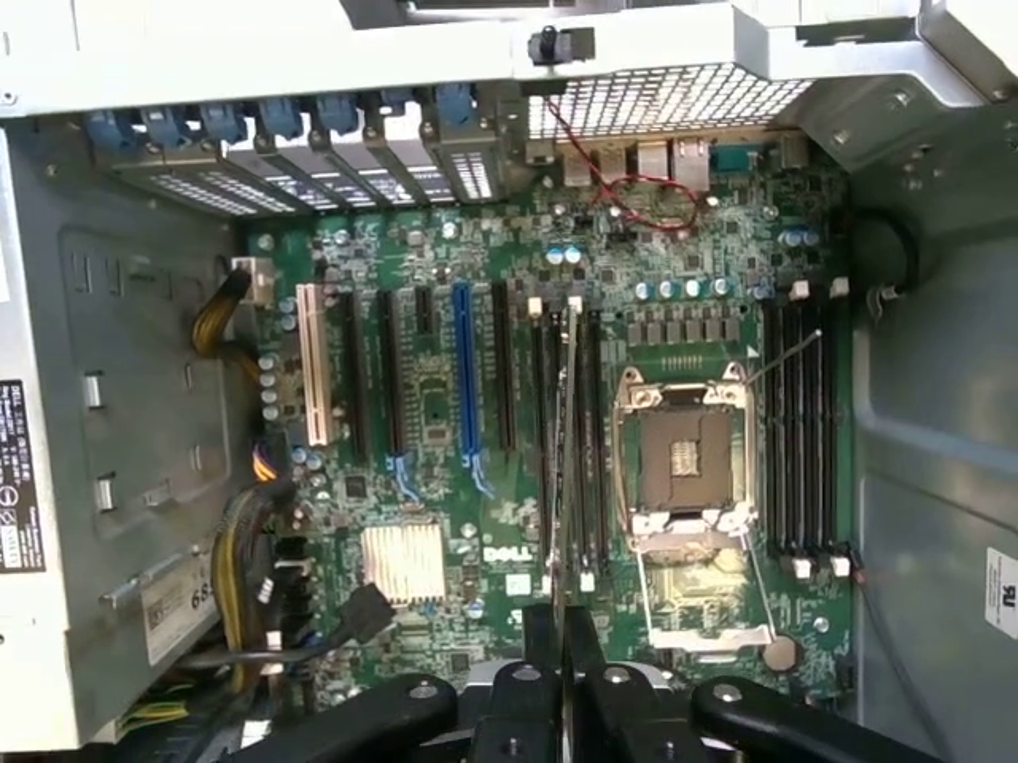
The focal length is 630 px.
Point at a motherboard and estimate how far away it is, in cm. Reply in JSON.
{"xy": [419, 329], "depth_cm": 33.5}
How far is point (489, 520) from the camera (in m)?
0.353
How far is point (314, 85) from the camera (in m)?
0.185
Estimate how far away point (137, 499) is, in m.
0.249
